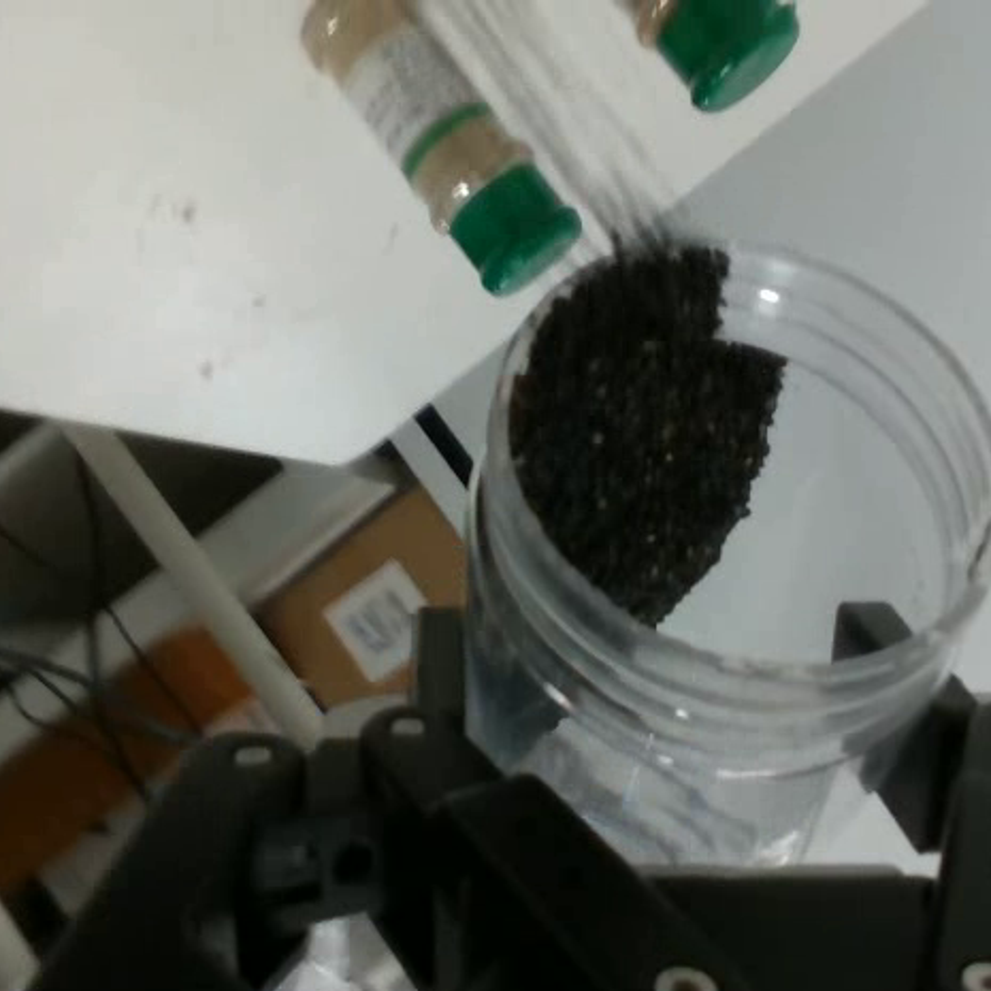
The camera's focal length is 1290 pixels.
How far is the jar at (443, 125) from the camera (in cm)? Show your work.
Physical span ≈ 3.2 cm
Endpoints: (396, 162), (481, 97)
Span in the image = √((481 - 396)² + (162 - 97)²) = 107 px
Depth = focal length · physical span / span in the image = 1290 · 3.2 / 107 = 38.6 cm
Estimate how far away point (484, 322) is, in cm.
76.5
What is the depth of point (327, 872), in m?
0.136
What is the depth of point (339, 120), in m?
0.463
